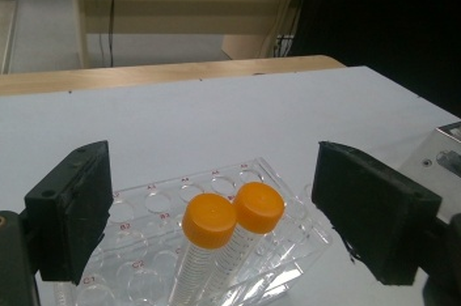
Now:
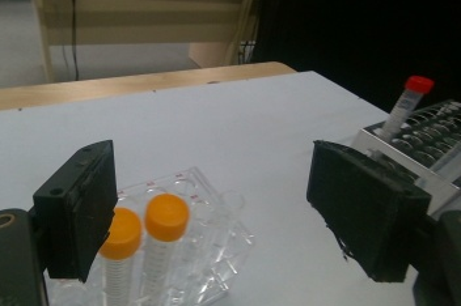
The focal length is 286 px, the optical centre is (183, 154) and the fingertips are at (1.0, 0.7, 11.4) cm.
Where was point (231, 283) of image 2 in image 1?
[293, 283]
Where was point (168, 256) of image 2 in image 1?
[250, 249]
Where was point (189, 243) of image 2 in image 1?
[267, 237]
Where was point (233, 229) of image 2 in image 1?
[307, 226]
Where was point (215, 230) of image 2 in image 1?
[288, 226]
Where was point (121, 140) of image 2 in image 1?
[171, 127]
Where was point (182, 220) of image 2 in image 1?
[278, 211]
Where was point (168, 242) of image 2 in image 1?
[257, 234]
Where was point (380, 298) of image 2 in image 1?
out of view
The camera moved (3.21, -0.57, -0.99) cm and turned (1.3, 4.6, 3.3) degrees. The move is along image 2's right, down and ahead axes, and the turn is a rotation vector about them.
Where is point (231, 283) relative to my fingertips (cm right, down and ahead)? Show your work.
In image 1: (293, 283)
Lens distortion: small
Without the rotation = (293, 283) rotated by (-1.3, -4.6, -3.3) degrees = (276, 281)
Parallax in x = 276 - 231 = 45 px
Pixels from centre = 276 - 183 = 93 px
Depth = (focal length * move right - pixels from centre * move ahead) / parallax = (286 * 3.21 - 93 * (-0.99)) / 45 = (918.06 - (-92.07)) / 45 = 1010.13 / 45 = 22.4 cm
Right of the camera = (x - centre x) * depth / focal length = (231 - 183) * 22.4 / 286 = 3.8 cm
Down from the camera = (y - centre y) * depth / focal length = (283 - 154) * 22.4 / 286 = 10.1 cm
Offset = (right, down, depth) - fingertips = (3.8, 10.1, 22.4) - (1.0, 0.7, 11.4) = (2.8, 9.4, 11.0) cm
Between the fingers? no
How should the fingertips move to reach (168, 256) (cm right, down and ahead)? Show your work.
In image 1: (250, 249)
Lens distortion: small
Without the rotation = (250, 249) rotated by (-1.3, -4.6, -3.3) degrees = (232, 251)
Parallax in x = 232 - 168 = 64 px
Pixels from centre = 232 - 183 = 49 px
Depth = (focal length * move right - pixels from centre * move ahead) / parallax = (286 * 3.21 - 49 * (-0.99)) / 64 = (918.06 - (-48.51)) / 64 = 966.57 / 64 = 15.1 cm
Right of the camera = (x - centre x) * depth / focal length = (168 - 183) * 15.1 / 286 = -0.8 cm
Down from the camera = (y - centre y) * depth / focal length = (256 - 154) * 15.1 / 286 = 5.4 cm
Offset = (right, down, depth) - fingertips = (-0.8, 5.4, 15.1) - (1.0, 0.7, 11.4) = (-1.8, 4.7, 3.7) cm
Between the fingers? no
